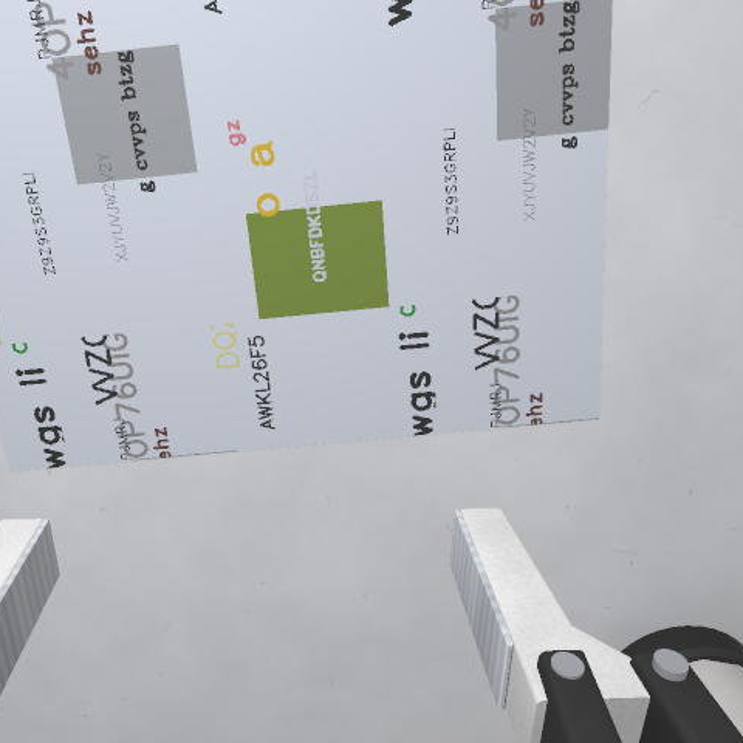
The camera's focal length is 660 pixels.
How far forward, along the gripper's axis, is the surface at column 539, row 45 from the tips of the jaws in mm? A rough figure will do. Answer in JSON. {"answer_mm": 189}
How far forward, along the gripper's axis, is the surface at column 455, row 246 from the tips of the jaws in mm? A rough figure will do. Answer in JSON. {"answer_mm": 183}
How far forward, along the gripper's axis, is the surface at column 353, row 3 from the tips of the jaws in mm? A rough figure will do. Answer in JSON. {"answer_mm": 193}
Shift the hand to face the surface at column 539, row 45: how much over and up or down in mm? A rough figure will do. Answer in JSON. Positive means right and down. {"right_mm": 112, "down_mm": -106}
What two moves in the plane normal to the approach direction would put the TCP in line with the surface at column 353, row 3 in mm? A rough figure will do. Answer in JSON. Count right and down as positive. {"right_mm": 34, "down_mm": -122}
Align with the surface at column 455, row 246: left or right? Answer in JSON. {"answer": "right"}
